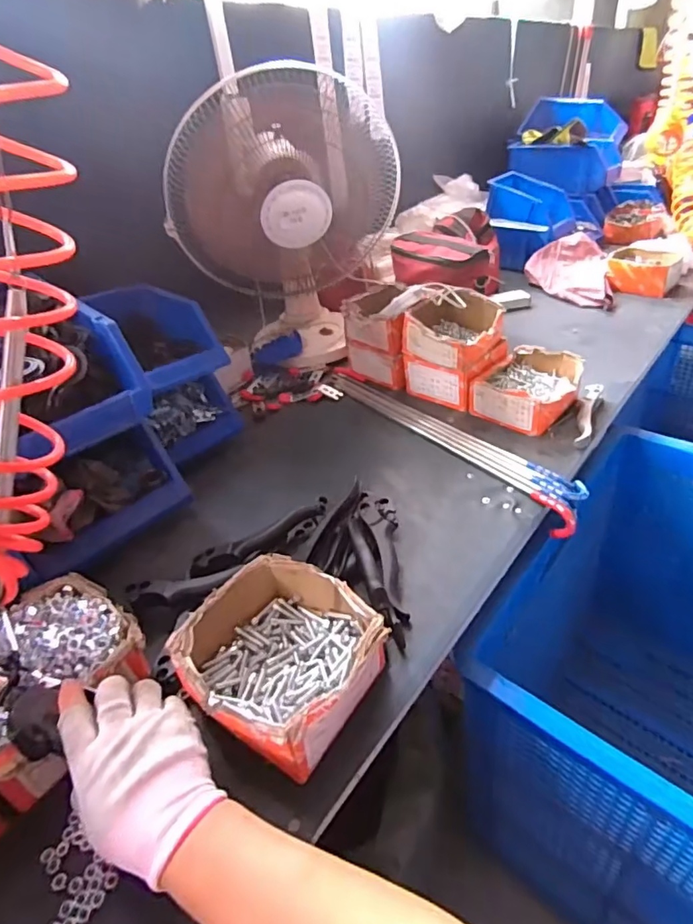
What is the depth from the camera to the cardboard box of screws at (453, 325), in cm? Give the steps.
Opposite edges: (402, 334), (504, 334)
Physical size across the line of sight: about 17.9 cm
Size in pixels = 504 - 402 = 102 px
Focal length: about 520 px
Depth = focal length * physical size / size in pixels = 520 * 17.9 / 102 = 91.3 cm
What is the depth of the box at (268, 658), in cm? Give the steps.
Opposite edges: (205, 599), (355, 710)
Physical size across the line of sight: about 17.5 cm
Size in pixels = sqrt((355 - 205)^2 + (710 - 599)^2) = 187 px
Depth = focal length * physical size / size in pixels = 520 * 17.5 / 187 = 48.7 cm
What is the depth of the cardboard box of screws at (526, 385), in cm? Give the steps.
Opposite edges: (471, 390), (579, 390)
Physical size across the line of sight: about 18.3 cm
Size in pixels = 579 - 471 = 108 px
Depth = focal length * physical size / size in pixels = 520 * 18.3 / 108 = 88.1 cm
